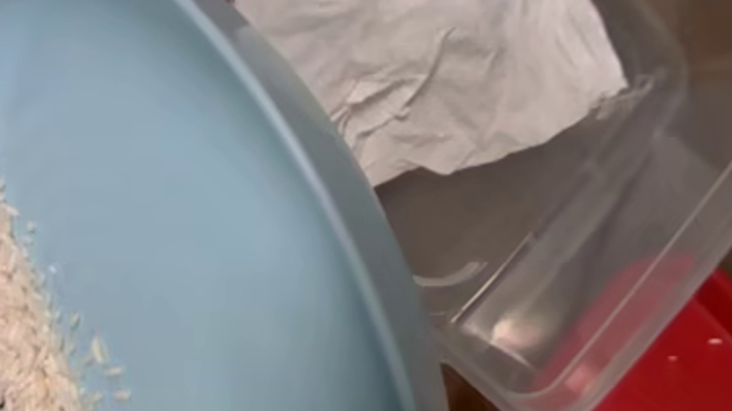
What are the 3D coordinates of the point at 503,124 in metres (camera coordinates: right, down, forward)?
(0.059, -0.035, 0.268)

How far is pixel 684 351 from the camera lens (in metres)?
0.297

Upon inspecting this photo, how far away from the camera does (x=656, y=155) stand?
0.872 feet

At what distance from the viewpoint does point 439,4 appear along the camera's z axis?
0.258 m

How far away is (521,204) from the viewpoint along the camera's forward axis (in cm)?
27.7

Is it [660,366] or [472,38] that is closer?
[472,38]

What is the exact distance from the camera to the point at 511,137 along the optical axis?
270 millimetres

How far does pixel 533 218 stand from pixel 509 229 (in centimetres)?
1.3

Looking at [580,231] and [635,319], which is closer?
[635,319]

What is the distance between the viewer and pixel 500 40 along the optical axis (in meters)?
0.264

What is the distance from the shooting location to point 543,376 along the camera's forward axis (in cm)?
18.2

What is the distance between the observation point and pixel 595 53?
27.6 centimetres

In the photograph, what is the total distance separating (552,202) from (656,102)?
69 mm

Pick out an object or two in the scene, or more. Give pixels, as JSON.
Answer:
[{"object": "pale blue plate", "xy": [153, 278]}, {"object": "clear tub", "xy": [701, 141]}]

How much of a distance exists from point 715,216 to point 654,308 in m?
0.036

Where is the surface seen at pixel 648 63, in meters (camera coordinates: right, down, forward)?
(0.132, -0.066, 0.285)

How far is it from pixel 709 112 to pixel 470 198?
0.102 metres
